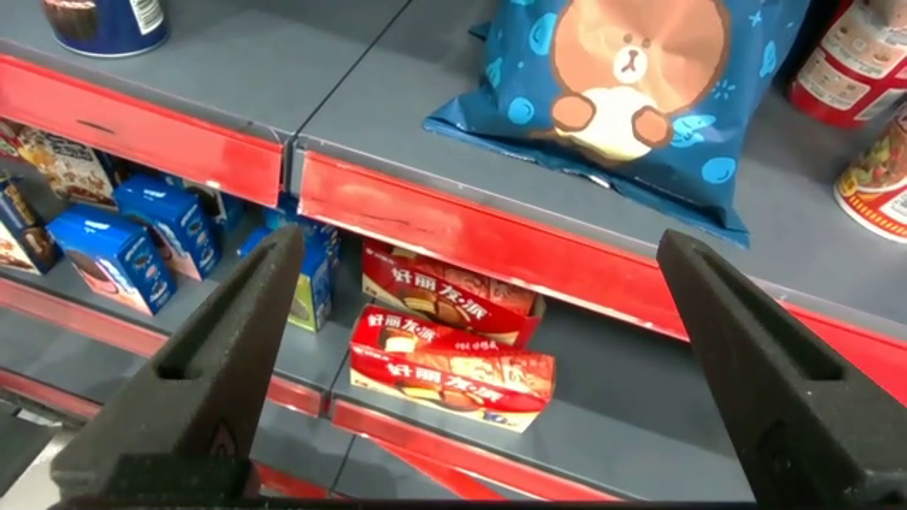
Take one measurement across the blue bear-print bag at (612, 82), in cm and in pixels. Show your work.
Real size ~ 15.0 cm
Edges: (485, 50), (750, 117)
Size in pixels = sqrt((750 - 485)**2 + (117 - 50)**2) = 273 px
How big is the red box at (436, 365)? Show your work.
Real size ~ 23.2 cm
Edges: (352, 341), (549, 398)
Size in pixels = sqrt((549 - 352)**2 + (398 - 341)**2) = 205 px
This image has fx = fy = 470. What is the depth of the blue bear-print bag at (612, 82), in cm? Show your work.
Distance from the camera = focal length * real size / size in pixels = 470 * 15.0 / 273 = 25.8 cm
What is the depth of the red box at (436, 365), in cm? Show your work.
Distance from the camera = focal length * real size / size in pixels = 470 * 23.2 / 205 = 53.2 cm
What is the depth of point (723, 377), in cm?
9.3
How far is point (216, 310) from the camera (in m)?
0.086
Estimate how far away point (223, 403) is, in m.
0.075
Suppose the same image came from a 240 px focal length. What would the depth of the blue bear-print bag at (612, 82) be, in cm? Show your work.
Distance from the camera = focal length * real size / size in pixels = 240 * 15.0 / 273 = 13.2 cm
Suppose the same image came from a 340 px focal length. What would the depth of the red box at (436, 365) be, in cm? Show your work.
Distance from the camera = focal length * real size / size in pixels = 340 * 23.2 / 205 = 38.5 cm
